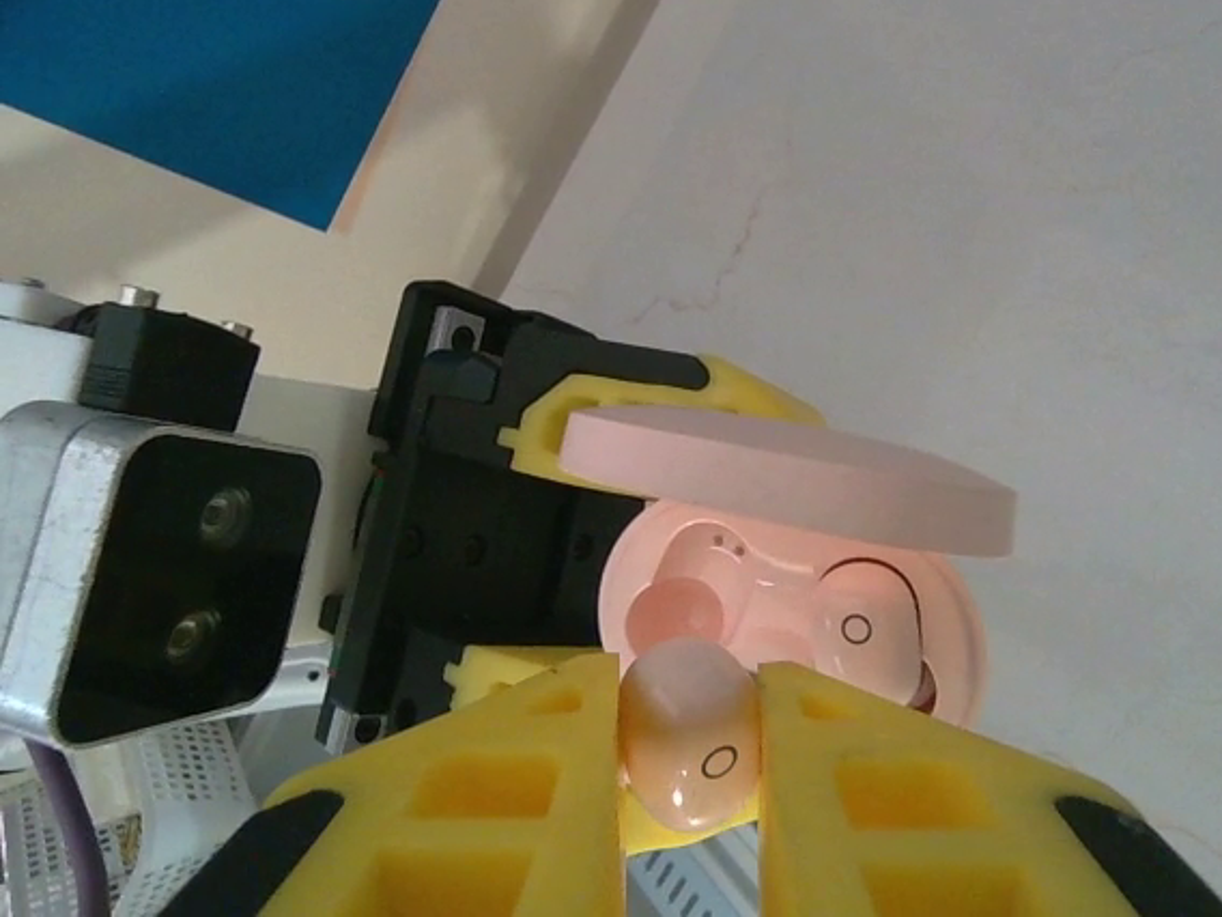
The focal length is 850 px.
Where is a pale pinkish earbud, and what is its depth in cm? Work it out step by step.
Location: (691, 713)
Endpoints: (689, 638), (689, 829)
Apparent span = 829 - 638 = 191 px
Actual span ≈ 1.8 cm
Distance = focal length * actual span / apparent span = 850 * 1.8 / 191 = 8.0 cm
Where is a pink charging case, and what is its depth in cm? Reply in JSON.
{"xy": [805, 560], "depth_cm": 12.2}
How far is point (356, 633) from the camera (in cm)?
15.7
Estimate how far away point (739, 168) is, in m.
0.56
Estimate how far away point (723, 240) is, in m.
0.56
